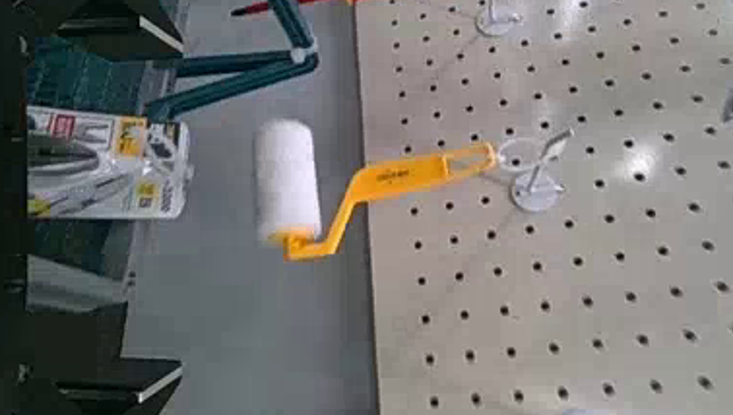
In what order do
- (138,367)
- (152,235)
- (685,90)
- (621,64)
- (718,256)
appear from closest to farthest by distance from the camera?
(138,367) → (718,256) → (685,90) → (621,64) → (152,235)

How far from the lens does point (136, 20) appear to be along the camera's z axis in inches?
4.33

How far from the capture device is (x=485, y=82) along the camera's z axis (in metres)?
0.369

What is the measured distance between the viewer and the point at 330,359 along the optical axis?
0.355 m

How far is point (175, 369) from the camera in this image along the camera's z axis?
11.8cm

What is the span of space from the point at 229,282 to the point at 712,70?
45.3 cm

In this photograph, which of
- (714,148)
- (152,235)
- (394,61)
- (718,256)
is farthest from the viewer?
(152,235)

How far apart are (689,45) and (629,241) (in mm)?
180

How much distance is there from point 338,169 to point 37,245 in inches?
9.35

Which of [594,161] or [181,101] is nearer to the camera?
[181,101]

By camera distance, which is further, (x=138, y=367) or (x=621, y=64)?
(x=621, y=64)

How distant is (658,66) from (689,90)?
0.031m

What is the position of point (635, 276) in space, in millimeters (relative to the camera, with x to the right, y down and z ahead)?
(190, 49, 286)

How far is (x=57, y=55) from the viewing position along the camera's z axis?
335 millimetres

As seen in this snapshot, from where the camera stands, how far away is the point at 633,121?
32.3 centimetres

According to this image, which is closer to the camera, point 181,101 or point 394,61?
point 181,101

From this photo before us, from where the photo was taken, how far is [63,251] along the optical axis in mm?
259

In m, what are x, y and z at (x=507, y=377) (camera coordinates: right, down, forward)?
(0.098, 0.119, 0.286)

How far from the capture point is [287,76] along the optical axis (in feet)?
0.896

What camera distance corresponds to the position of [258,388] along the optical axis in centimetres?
36.2

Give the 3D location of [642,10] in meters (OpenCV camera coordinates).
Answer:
(0.241, -0.172, 0.353)

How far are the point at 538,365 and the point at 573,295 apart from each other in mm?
55

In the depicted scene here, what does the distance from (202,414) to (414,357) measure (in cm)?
19.9
